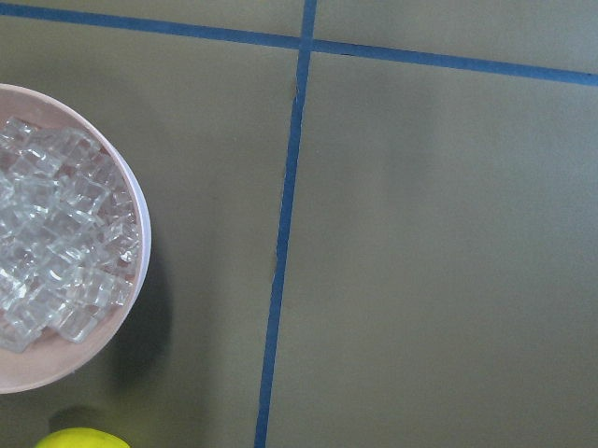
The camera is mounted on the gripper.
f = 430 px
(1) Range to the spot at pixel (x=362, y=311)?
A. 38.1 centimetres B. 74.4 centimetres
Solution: A.
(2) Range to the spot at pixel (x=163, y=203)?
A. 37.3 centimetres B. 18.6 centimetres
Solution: A.
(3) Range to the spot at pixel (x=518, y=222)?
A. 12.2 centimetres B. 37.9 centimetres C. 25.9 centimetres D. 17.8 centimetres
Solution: B.
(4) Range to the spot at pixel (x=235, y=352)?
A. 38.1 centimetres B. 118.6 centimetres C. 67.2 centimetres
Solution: A.
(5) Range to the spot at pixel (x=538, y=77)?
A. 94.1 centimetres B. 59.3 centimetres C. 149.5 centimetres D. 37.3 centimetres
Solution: D.
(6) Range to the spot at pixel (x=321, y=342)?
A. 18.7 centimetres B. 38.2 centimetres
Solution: B.
